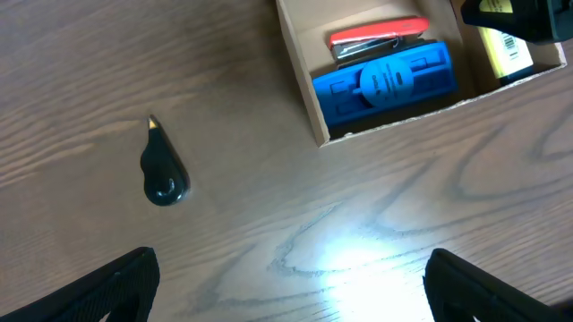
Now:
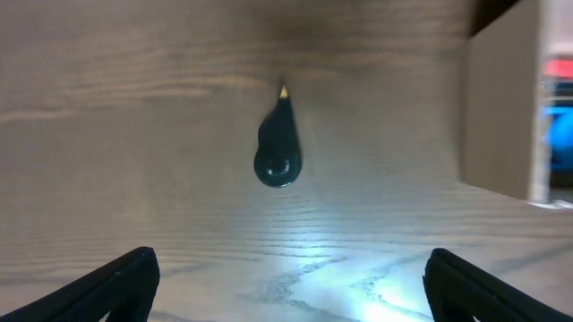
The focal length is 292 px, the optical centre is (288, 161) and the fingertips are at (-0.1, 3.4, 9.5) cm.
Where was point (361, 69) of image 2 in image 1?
[210, 84]
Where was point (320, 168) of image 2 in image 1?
[205, 176]
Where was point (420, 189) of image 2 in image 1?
[291, 165]
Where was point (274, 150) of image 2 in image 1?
[157, 175]
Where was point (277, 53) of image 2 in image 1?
[138, 93]
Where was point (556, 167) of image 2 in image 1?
[372, 111]
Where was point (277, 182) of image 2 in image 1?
[169, 200]
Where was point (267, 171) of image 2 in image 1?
[157, 193]
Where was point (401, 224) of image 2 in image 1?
[288, 200]
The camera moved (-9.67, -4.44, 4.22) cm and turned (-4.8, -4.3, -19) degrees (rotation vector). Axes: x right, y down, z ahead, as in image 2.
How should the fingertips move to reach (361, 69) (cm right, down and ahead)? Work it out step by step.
In image 1: (210, 84)
Lens distortion: small
Without the rotation = (210, 84) rotated by (4.8, 4.3, 19) degrees = (264, 41)
Disparity in x = 264 − 361 = -97 px
Pixels from centre = 264 − 288 = -24 px
Depth = (focal length × move right − pixels from centre × move ahead) ÷ disparity = (292 × (-9.67) − (-24) × 4.22) ÷ (-97) = (-2823.64 − (-101.28)) ÷ (-97) = -2722.36 ÷ (-97) = 28.1 cm
Right of the camera = (x − centre x) × depth ÷ focal length = (361 − 288) × 28.1 ÷ 292 = 7.0 cm
Down from the camera = (y − centre y) × depth ÷ focal length = (69 − 161) × 28.1 ÷ 292 = -8.9 cm
From the fingertips = (right, down, depth) − fingertips = (7.0, -8.9, 28.1) − (-0.1, 3.4, 9.5) = (7.1, -12.3, 18.6) cm
If I closed now, would that point be between the fingertips? no
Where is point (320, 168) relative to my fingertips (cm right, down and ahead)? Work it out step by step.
In image 1: (205, 176)
Lens distortion: small
Without the rotation = (205, 176) rotated by (4.8, 4.3, 19) degrees = (231, 128)
Disparity in x = 231 − 320 = -89 px
Pixels from centre = 231 − 288 = -57 px
Depth = (focal length × move right − pixels from centre × move ahead) ÷ disparity = (292 × (-9.67) − (-57) × 4.22) ÷ (-89) = (-2823.64 − (-240.54)) ÷ (-89) = -2583.1 ÷ (-89) = 29.0 cm
Right of the camera = (x − centre x) × depth ÷ focal length = (320 − 288) × 29.0 ÷ 292 = 3.2 cm
Down from the camera = (y − centre y) × depth ÷ focal length = (168 − 161) × 29.0 ÷ 292 = 0.7 cm
From the fingertips = (right, down, depth) − fingertips = (3.2, 0.7, 29.0) − (-0.1, 3.4, 9.5) = (3.3, -2.7, 19.5) cm
If I closed now, would that point be between the fingertips? no
